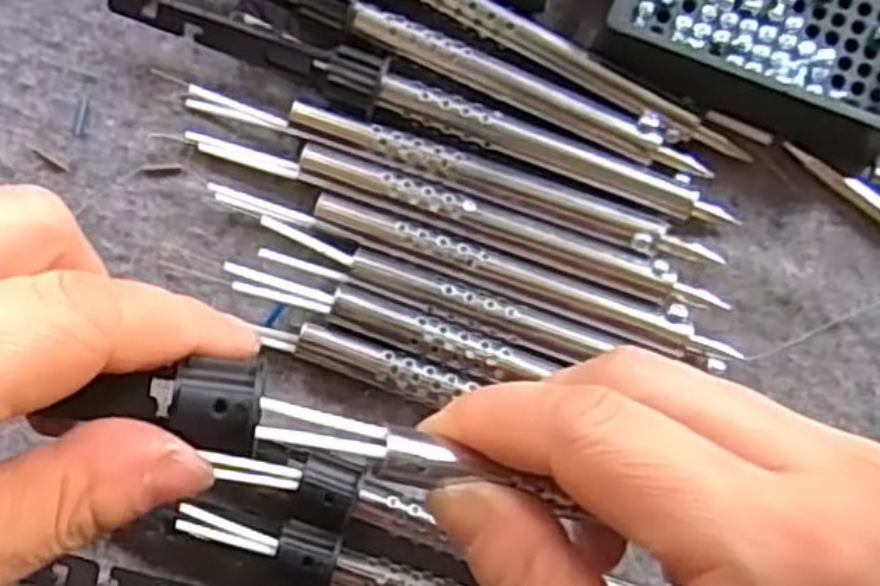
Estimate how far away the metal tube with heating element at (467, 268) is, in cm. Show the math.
Edge pixels: (273, 203), (715, 365)
True size ≈ 13.6 cm
Apparent size = √((715 − 273)² + (365 − 203)²) = 471 px
Focal length ≈ 910 px
Depth = focal length × true size / apparent size = 910 × 13.6 / 471 = 26.3 cm
